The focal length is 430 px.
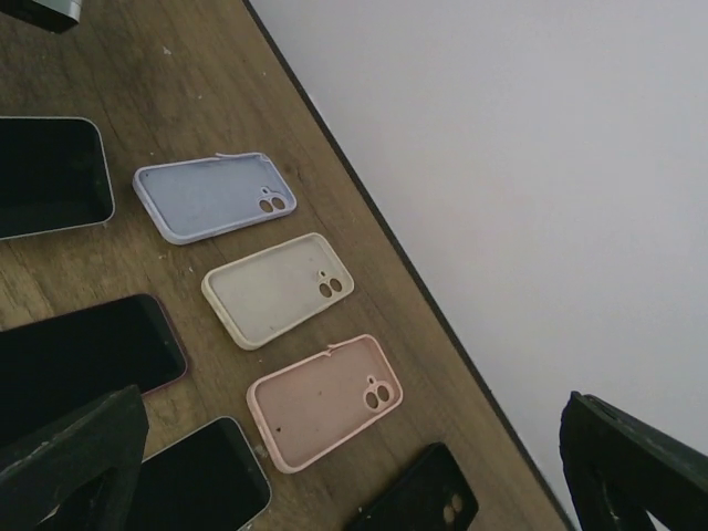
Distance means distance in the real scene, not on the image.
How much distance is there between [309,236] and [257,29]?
0.339m

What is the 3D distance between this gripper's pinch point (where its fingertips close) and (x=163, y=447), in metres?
0.246

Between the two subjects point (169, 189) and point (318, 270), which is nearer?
point (169, 189)

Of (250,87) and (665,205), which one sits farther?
(250,87)

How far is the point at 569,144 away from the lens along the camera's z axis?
42.2 centimetres

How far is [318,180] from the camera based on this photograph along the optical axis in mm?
517

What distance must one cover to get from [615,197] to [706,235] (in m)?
0.078

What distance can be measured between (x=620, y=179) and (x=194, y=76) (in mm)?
450

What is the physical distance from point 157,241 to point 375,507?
283mm

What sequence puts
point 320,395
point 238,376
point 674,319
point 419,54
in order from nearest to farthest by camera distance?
1. point 238,376
2. point 320,395
3. point 674,319
4. point 419,54

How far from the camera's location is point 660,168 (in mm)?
379

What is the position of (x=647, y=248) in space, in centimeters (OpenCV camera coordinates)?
(27.9, -1.6, 40.3)

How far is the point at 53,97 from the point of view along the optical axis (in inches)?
14.06

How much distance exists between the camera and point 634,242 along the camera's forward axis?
1.339ft

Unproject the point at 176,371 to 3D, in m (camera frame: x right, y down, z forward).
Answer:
(-0.125, 0.075, 0.306)

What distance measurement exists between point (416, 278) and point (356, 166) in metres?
0.175

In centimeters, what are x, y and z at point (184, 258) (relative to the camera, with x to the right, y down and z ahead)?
(-14.1, -0.6, 36.2)

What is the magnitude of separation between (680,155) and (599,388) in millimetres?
251

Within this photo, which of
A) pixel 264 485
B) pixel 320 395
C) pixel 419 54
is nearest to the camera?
pixel 264 485

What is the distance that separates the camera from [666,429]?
43.6 cm

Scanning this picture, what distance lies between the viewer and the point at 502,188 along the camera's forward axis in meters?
0.476

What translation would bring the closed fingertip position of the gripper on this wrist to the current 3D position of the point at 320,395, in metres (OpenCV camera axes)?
(-0.029, 0.079, 0.280)

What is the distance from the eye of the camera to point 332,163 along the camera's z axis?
551 millimetres

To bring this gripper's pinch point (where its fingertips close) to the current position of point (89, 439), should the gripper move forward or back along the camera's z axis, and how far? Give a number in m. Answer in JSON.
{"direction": "back", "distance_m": 0.020}

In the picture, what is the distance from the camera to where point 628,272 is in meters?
0.418

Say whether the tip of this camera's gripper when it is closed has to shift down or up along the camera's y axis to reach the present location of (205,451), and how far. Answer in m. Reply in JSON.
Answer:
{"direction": "down", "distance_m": 0.093}

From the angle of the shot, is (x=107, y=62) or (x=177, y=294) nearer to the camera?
(x=177, y=294)
